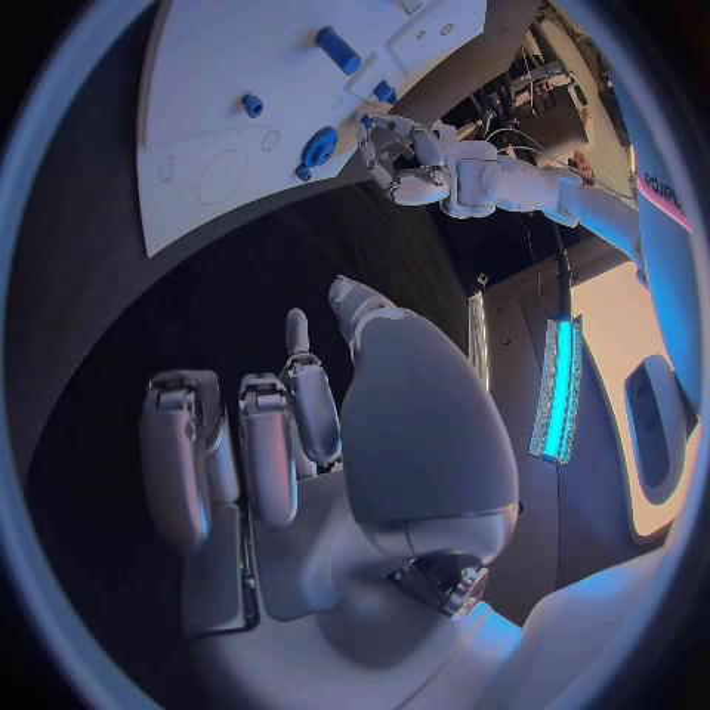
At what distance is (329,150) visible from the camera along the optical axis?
237mm

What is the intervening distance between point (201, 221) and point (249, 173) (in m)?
0.073

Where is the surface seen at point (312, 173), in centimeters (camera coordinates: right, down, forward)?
(-6.7, -26.5, 30.5)

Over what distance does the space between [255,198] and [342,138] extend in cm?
17.0

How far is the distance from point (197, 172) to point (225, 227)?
4.86 inches

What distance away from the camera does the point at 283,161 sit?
21.3cm

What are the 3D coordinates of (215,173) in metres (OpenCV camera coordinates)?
(-0.136, -0.147, 0.142)

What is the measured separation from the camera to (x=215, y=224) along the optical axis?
0.219 m

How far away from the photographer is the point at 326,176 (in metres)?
0.356

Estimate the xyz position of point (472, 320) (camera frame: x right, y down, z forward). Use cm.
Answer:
(192.6, -42.2, 274.6)

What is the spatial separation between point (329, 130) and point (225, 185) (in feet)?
0.507

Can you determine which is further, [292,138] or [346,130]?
[346,130]

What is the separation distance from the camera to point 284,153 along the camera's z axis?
200 mm

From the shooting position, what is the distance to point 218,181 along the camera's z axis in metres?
0.154

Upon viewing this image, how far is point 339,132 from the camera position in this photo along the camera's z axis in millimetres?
239

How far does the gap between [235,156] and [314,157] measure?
13.1cm

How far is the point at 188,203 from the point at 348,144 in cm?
29.3

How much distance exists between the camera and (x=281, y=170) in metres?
0.228

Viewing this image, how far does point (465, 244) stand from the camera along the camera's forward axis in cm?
258.7
